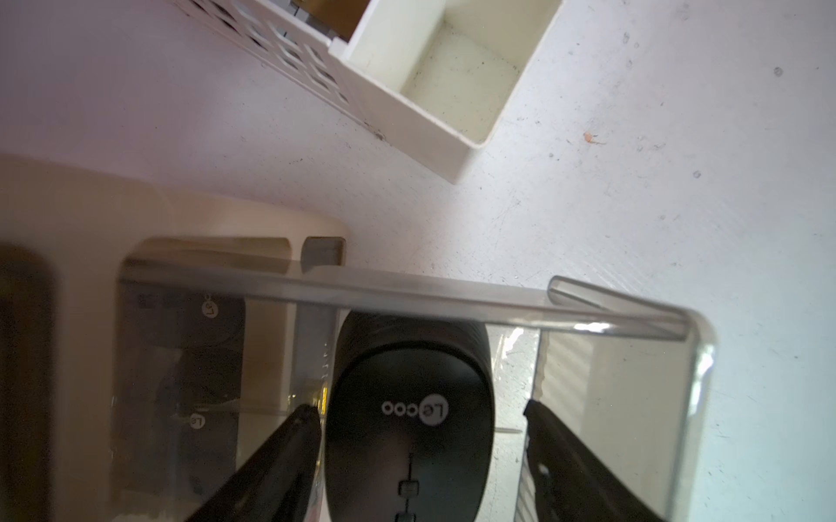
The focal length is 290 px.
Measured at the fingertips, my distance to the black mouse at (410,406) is 0.3 in.
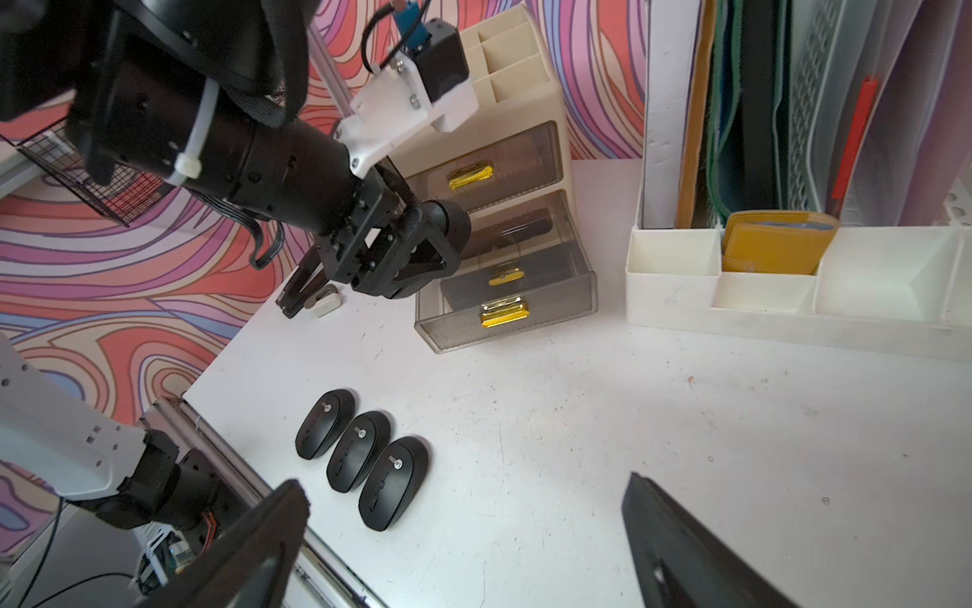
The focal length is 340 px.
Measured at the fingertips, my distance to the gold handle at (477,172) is 13.4 in.
